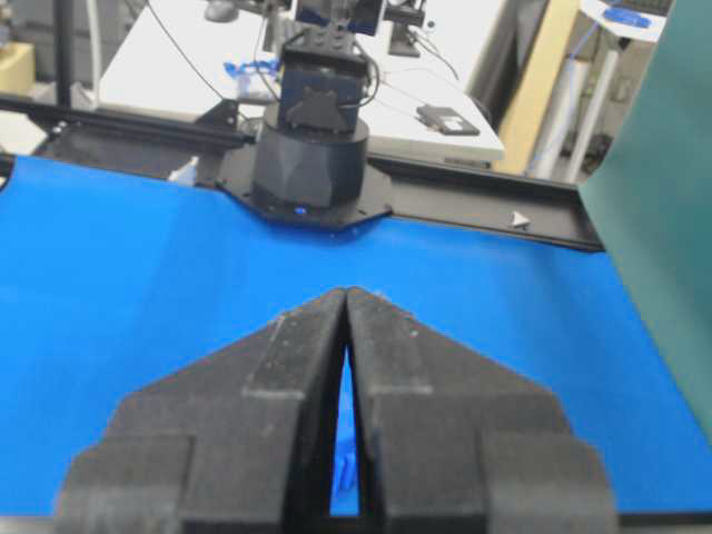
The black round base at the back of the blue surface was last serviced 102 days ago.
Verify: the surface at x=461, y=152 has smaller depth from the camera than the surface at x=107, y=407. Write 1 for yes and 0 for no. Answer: 0
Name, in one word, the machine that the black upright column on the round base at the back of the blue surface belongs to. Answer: Robot
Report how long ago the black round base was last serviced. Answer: 102 days ago
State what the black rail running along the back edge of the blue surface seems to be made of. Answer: It seems to be made of metal.
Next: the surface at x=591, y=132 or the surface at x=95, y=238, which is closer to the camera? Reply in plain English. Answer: Going with the surface at x=95, y=238.
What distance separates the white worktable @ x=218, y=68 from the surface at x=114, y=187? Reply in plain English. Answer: It comes to 49.9 centimetres.
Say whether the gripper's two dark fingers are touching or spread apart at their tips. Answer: The fingers are touching at their tips.
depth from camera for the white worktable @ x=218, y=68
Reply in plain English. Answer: That's 121.1 centimetres.
